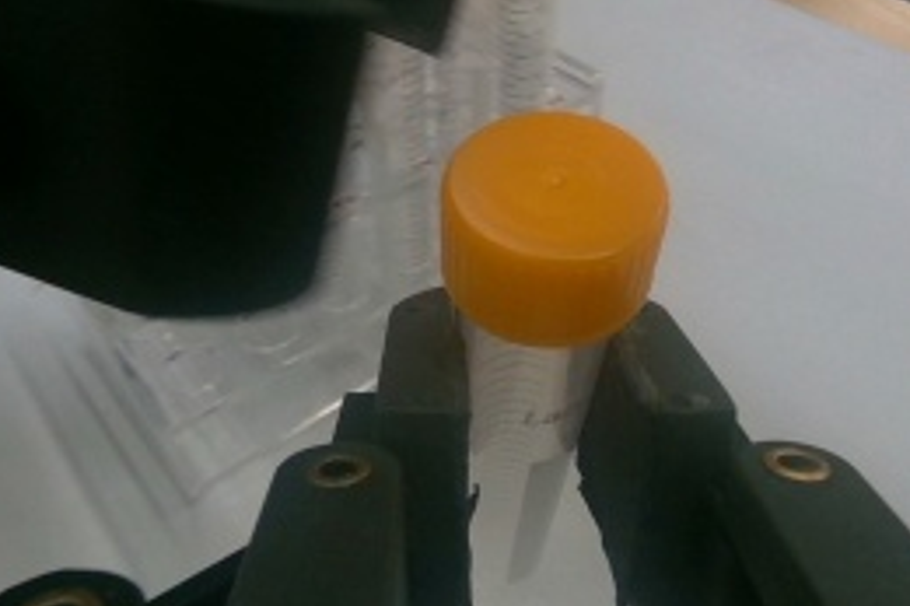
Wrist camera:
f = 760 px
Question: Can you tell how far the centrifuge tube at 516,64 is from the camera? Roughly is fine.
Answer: Roughly 21 cm.

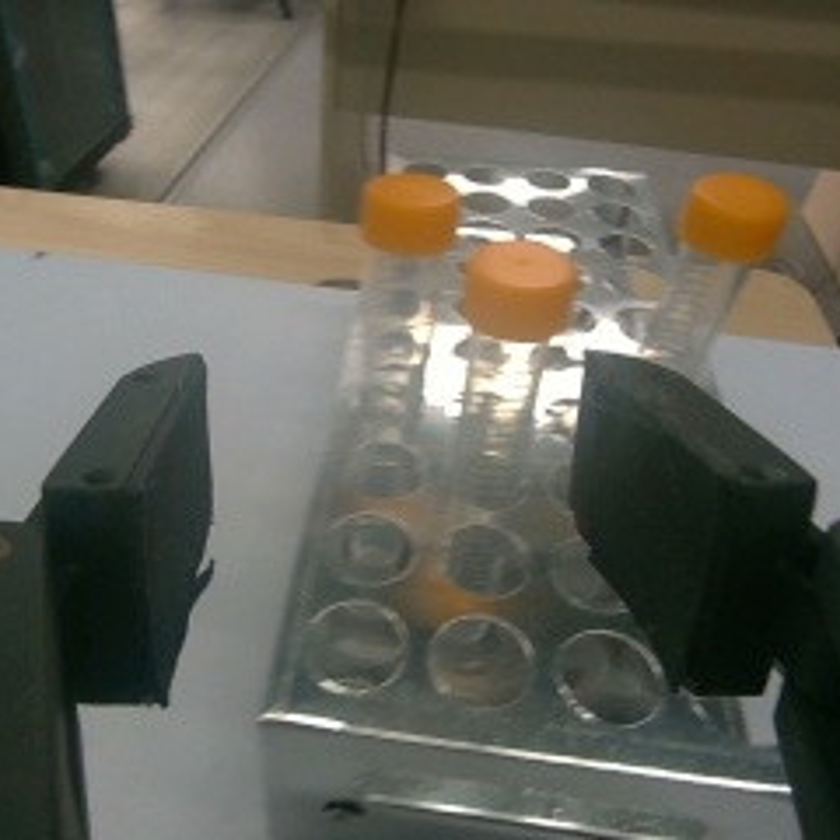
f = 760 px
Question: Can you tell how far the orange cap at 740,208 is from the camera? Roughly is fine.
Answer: Roughly 16 cm.

